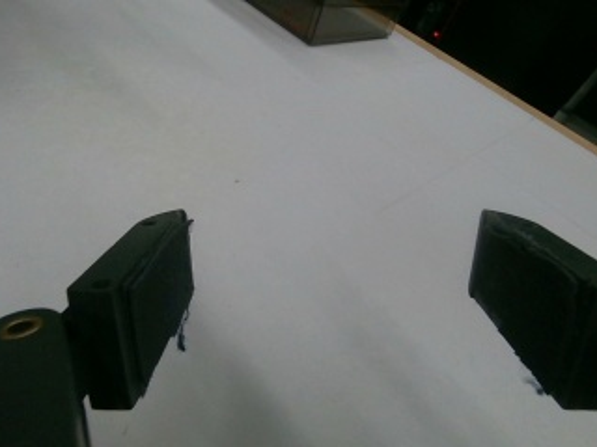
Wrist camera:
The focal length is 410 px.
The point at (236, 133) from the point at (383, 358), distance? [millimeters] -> I get 145 millimeters.
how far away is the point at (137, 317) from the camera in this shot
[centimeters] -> It's 6.9 centimeters away.
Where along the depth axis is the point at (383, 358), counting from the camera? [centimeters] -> Roughly 15.4 centimeters from the viewpoint.
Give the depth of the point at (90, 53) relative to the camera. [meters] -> That's 0.245 meters.
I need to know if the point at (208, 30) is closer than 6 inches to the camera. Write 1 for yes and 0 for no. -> 0
